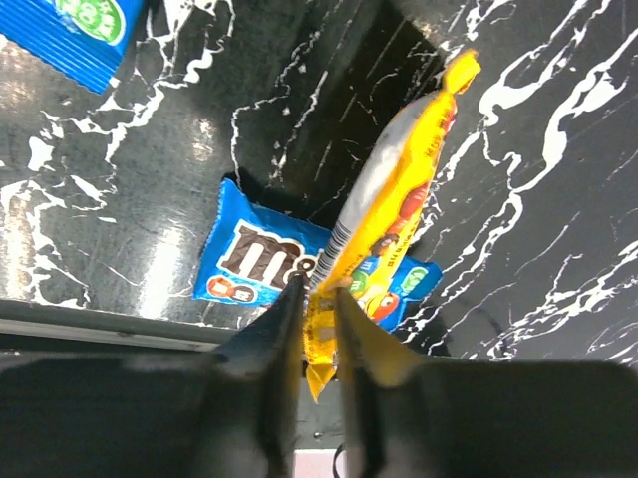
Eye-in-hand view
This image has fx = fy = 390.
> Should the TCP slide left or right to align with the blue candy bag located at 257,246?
left
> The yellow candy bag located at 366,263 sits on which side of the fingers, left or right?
right
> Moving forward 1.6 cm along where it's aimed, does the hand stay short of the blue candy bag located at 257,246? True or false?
true
